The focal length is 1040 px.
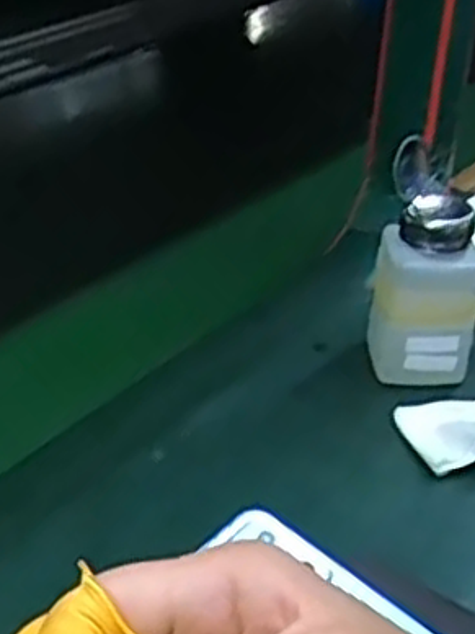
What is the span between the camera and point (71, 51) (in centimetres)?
100.6

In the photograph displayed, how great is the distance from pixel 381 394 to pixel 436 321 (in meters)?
0.051

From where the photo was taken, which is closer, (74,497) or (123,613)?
(123,613)

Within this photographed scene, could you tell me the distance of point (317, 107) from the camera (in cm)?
185.0

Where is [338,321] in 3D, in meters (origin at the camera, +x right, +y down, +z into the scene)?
(0.062, 0.003, 0.635)

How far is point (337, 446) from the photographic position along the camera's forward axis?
1.767 ft

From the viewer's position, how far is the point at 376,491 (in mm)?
512

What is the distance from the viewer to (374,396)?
577mm

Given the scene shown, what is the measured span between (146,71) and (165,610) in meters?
1.933

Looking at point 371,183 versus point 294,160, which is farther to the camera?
point 294,160

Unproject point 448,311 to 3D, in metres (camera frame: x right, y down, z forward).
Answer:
(0.114, -0.003, 0.562)

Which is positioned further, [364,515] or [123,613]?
[364,515]

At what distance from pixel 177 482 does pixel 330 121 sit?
1.425 metres

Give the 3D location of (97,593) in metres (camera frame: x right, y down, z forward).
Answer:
(-0.033, 0.065, 0.242)

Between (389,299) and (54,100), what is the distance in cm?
229.6

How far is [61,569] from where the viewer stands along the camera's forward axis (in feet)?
1.529

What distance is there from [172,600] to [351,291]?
1.415ft

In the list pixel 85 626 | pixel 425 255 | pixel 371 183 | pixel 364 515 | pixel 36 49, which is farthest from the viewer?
pixel 36 49

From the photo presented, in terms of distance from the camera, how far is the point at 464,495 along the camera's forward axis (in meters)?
0.512

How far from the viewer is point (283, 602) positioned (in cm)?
23.7

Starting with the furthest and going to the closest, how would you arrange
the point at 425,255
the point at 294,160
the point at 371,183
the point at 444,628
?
the point at 294,160 > the point at 371,183 > the point at 425,255 > the point at 444,628

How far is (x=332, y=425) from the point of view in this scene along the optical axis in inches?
21.75
